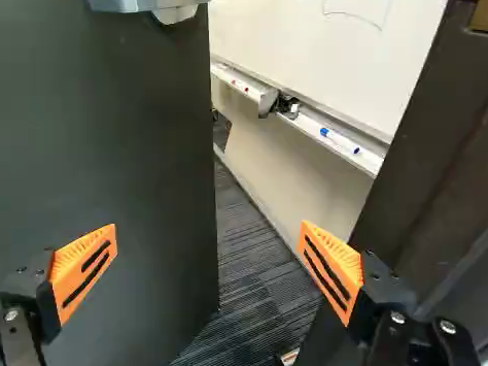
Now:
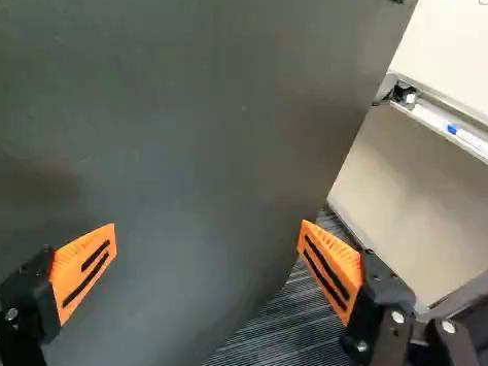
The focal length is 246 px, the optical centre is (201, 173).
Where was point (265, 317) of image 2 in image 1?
[198, 343]
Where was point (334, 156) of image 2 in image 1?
[189, 169]
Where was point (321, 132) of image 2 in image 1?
[144, 148]
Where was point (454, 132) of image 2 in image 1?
[325, 134]
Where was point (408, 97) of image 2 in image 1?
[292, 107]
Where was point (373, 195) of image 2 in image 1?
[297, 202]
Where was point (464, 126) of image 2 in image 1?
[335, 128]
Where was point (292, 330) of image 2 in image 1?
[225, 354]
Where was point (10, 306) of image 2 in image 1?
on the gripper
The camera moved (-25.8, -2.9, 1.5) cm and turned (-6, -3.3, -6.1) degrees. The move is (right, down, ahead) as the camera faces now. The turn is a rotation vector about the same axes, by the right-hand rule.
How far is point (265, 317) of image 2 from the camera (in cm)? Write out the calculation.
In image 1: (198, 343)
Lens distortion: small
Corrected for the turn = (198, 343) rotated by (6, 3.3, 6.1) degrees = (196, 307)
Disparity in x = 196 - 265 = -69 px
Pixels from centre = 196 - 201 = -5 px
Depth = (focal length * move right - pixels from centre * move ahead) / disparity = (246 * (-25.8) - (-5) * 1.5) / (-69) = (-6346.8 - (-7.5)) / (-69) = -6339.3 / (-69) = 91.9 cm
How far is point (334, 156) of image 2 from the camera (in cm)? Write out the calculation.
In image 1: (189, 169)
Lens distortion: small
Corrected for the turn = (189, 169) rotated by (6, 3.3, 6.1) degrees = (205, 143)
Disparity in x = 205 - 334 = -129 px
Pixels from centre = 205 - 201 = 4 px
Depth = (focal length * move right - pixels from centre * move ahead) / disparity = (246 * (-25.8) - 4 * 1.5) / (-129) = (-6346.8 - 6) / (-129) = -6352.8 / (-129) = 49.2 cm
